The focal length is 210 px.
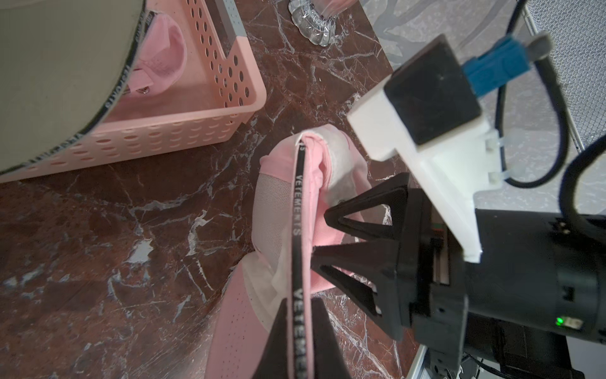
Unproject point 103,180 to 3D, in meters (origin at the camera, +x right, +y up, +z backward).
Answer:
(-0.168, 0.006, -0.180)

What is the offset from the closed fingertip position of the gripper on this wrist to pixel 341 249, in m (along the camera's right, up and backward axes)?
(0.026, 0.013, -0.045)

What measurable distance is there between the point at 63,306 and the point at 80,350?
0.104 feet

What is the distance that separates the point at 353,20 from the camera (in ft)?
1.48

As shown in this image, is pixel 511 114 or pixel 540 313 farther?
pixel 511 114

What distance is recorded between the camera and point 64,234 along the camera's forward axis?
0.16 metres

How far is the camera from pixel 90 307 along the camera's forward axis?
0.16 meters

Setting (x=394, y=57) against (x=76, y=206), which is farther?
(x=394, y=57)

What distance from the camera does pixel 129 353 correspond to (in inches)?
6.52

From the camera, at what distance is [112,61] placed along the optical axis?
0.10 meters

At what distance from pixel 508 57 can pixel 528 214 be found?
0.08 metres

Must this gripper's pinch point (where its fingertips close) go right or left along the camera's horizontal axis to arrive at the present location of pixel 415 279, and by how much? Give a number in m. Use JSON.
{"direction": "right", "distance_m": 0.054}

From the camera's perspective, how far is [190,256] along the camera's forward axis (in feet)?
0.66

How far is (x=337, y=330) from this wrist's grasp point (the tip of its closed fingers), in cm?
21.2

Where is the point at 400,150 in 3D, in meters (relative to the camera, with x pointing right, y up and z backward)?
(0.043, 0.016, -0.092)

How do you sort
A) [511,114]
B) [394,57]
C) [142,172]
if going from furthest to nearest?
[394,57] → [511,114] → [142,172]

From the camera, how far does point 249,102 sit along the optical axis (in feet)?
0.63

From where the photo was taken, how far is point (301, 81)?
33.0 centimetres

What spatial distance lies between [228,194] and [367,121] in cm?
17.9

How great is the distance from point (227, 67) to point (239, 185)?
0.369 ft

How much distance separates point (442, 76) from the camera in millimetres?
76

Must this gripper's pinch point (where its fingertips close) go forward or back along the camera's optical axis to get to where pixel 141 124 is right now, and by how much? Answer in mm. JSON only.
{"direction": "forward", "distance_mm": 37}

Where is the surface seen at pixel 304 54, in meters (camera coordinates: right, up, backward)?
(0.005, 0.205, -0.347)

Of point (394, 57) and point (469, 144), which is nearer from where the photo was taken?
point (469, 144)

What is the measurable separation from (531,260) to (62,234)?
0.968ft

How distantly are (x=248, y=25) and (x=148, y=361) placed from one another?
37.1 centimetres

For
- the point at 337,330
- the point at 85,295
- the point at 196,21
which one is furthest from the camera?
the point at 337,330
